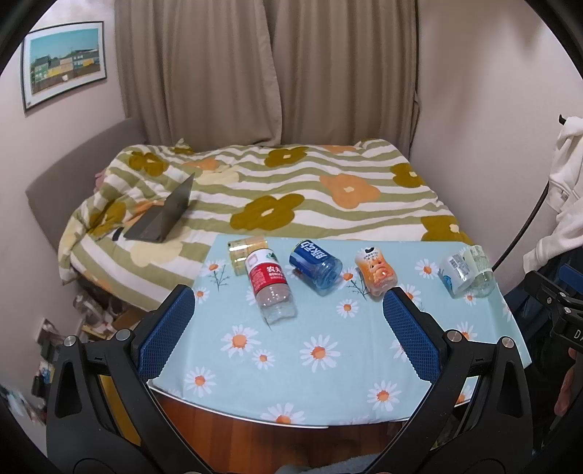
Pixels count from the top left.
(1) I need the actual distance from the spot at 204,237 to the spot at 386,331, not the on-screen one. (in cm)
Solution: I'd say 70.5 cm.
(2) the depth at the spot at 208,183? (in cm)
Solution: 109.8 cm from the camera.
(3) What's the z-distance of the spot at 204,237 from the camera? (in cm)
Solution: Somewhere near 81.8 cm.
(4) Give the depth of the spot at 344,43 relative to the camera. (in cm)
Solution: It's roughly 109.2 cm from the lens.
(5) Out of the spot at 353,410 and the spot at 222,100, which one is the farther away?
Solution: The spot at 222,100 is more distant.
